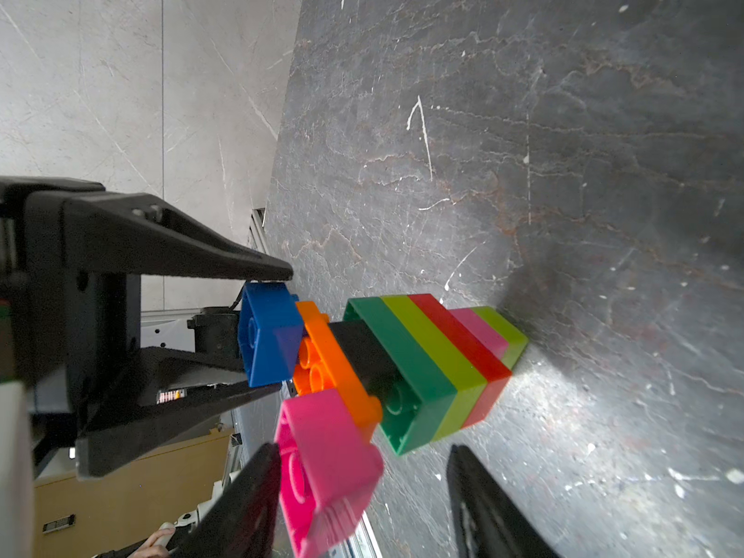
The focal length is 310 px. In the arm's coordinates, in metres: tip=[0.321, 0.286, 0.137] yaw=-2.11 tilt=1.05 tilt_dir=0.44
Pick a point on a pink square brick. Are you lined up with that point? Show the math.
Pink square brick: at (333, 468)
Spot straight below the gripper: (371, 458)
Offset right in the picture: about 0.003 m
Offset up in the picture: about 0.002 m
Picture right, in the arm's axes = (cos(yaw), sin(yaw)) = (cos(-2.11), sin(-2.11)) = (-0.513, -0.858)
Picture up, in the arm's axes = (-sin(yaw), cos(yaw)) = (0.858, -0.513)
Move = offset right * picture right + offset up * picture up = 0.003 * (-0.513, -0.858) + 0.002 * (0.858, -0.513) = (0.000, -0.004) m
New position = tip + move = (0.321, 0.286) + (0.000, -0.004) = (0.321, 0.282) m
Length of the move = sqrt(0.000^2 + (-0.004)^2) = 0.004 m
Lined up (within 0.02 m)? 0.004 < 0.02, so yes
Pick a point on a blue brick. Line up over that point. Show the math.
Blue brick: at (270, 324)
Spot straight below the gripper: (371, 458)
Offset right in the picture: about -0.051 m
Offset up in the picture: about 0.035 m
Picture right, in the arm's axes = (cos(yaw), sin(yaw)) = (cos(-2.11), sin(-2.11)) = (-0.513, -0.858)
Picture up, in the arm's axes = (-sin(yaw), cos(yaw)) = (0.858, -0.513)
Move = offset right * picture right + offset up * picture up = -0.051 * (-0.513, -0.858) + 0.035 * (0.858, -0.513) = (0.056, 0.026) m
New position = tip + move = (0.321, 0.286) + (0.056, 0.026) = (0.377, 0.312) m
Length of the move = sqrt(0.056^2 + 0.026^2) = 0.062 m
Lined up before moving (within 0.02 m)? 0.062 >= 0.02, so no
